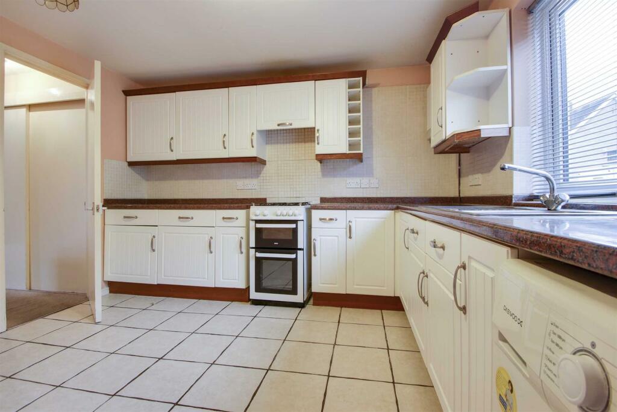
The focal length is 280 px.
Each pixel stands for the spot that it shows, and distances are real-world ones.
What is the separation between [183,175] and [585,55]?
11.5 ft

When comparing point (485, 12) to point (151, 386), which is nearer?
point (151, 386)

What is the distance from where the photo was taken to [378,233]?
2359mm

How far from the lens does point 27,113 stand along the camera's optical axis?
3.00 metres

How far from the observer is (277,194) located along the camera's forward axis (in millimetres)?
3143

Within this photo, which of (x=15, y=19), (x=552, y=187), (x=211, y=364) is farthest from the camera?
(x=15, y=19)

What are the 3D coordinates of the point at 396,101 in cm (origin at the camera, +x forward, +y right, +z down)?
(292, 93, -110)

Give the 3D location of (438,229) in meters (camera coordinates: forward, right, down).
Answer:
(1.14, 0.54, 0.10)

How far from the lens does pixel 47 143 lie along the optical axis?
298cm

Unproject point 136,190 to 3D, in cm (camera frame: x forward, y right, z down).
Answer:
(329, -204, -19)

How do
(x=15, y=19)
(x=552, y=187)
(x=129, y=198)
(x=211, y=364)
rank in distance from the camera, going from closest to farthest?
(x=552, y=187)
(x=211, y=364)
(x=15, y=19)
(x=129, y=198)

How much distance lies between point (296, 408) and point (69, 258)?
303 centimetres

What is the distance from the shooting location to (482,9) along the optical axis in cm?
207

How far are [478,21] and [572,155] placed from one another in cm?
106

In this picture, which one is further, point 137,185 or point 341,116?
point 137,185

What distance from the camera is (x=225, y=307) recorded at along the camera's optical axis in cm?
248

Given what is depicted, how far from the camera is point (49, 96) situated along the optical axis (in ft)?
9.55

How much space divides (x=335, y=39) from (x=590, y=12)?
1674mm

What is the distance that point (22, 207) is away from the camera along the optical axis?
3006mm

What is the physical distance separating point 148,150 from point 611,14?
12.0ft

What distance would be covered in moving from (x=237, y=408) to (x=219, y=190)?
7.93 feet

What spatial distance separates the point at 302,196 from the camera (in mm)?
3094

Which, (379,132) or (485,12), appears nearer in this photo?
(485,12)
